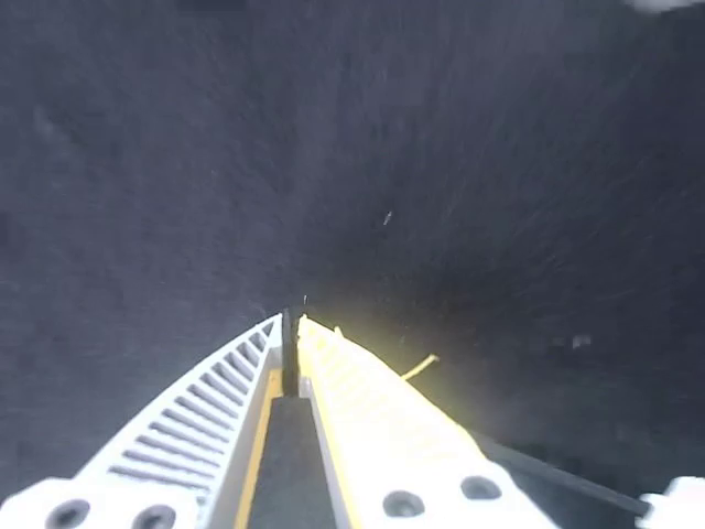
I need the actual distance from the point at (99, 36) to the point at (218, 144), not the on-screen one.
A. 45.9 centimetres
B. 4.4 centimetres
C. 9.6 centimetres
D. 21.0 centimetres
B. 4.4 centimetres

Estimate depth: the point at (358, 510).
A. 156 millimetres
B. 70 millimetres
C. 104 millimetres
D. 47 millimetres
B. 70 millimetres

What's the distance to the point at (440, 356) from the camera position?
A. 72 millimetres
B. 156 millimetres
B. 156 millimetres

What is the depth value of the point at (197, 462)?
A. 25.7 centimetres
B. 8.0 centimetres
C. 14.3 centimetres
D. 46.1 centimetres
B. 8.0 centimetres

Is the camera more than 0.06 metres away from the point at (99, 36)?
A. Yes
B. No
A. Yes

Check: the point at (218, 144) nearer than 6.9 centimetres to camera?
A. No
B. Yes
A. No

